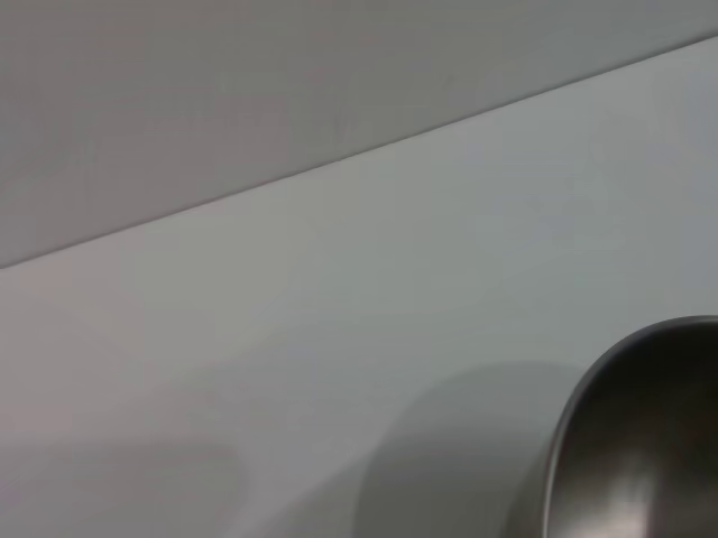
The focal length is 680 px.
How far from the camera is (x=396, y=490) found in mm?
287

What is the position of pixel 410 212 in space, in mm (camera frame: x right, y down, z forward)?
(34, -35, 400)

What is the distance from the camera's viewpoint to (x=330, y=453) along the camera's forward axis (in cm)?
29.1

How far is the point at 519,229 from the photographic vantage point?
411 millimetres

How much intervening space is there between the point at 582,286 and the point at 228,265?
199 mm

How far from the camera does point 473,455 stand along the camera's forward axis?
30.5cm

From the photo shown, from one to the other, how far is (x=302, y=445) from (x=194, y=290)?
0.094 m

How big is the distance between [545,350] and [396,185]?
0.132 m

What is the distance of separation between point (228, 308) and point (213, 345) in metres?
0.022

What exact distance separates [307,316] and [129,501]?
117 mm

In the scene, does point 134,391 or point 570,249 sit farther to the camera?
point 570,249

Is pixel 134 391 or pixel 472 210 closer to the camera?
pixel 134 391

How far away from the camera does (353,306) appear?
34.5 centimetres

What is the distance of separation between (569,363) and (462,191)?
12.8cm

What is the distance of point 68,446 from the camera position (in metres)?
0.269

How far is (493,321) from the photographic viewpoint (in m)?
0.359

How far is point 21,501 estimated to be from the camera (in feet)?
0.829

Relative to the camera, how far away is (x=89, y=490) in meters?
0.261

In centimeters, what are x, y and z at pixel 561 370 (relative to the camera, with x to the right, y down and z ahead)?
(10.6, 5.0, 34.7)

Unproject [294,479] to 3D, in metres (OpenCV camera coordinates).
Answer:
(-0.023, 0.085, 0.281)
